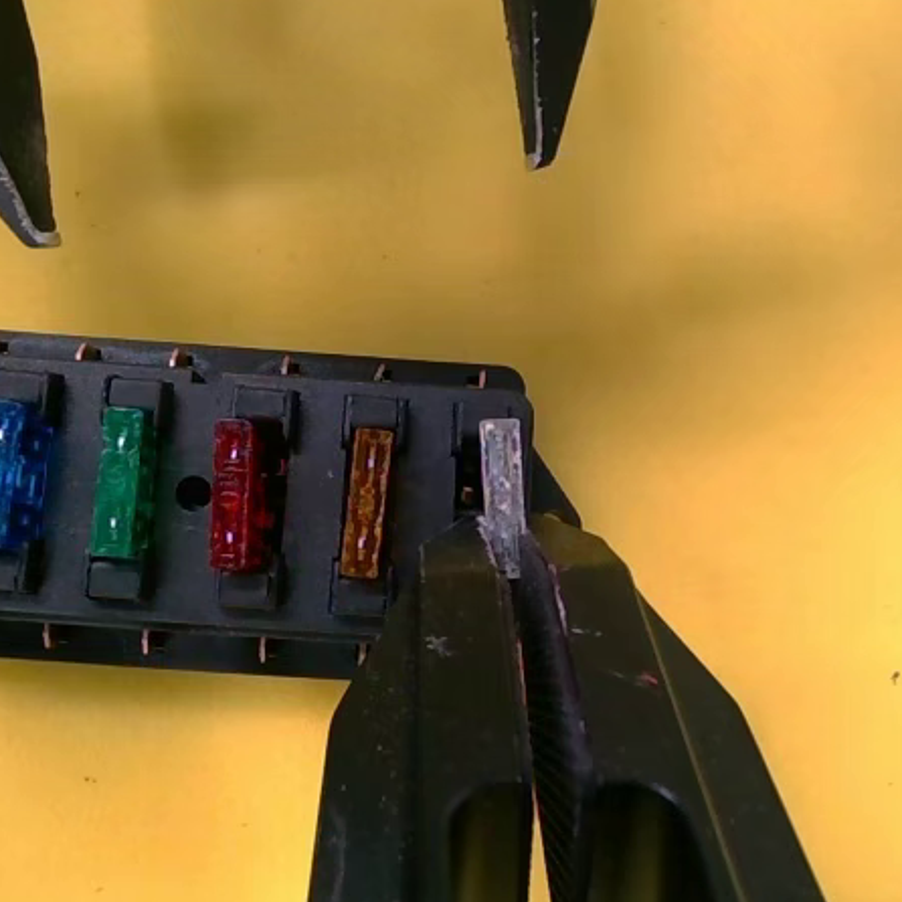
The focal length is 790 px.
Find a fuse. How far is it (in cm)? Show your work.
Position in the image: (375, 443)
Endpoints: (359, 576), (374, 429)
Apparent size = √((374 - 359)² + (576 - 429)²) = 148 px
Physical size ≈ 2.0 cm
Distance = focal length × physical size / apparent size = 790 × 2.0 / 148 = 10.7 cm
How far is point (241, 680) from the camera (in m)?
0.13
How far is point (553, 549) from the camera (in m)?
0.09
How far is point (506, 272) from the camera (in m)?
0.14
